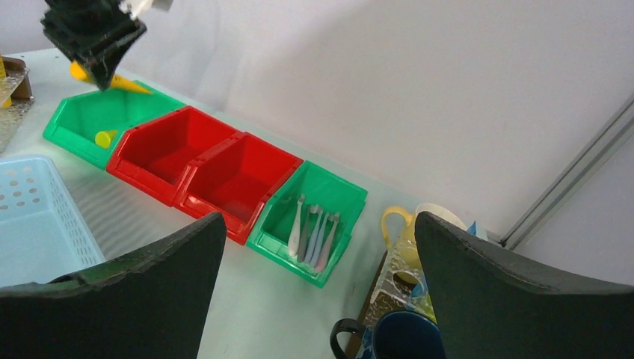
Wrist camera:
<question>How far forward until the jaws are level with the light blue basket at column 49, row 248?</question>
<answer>9.5 centimeters</answer>
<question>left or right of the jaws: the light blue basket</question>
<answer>Left</answer>
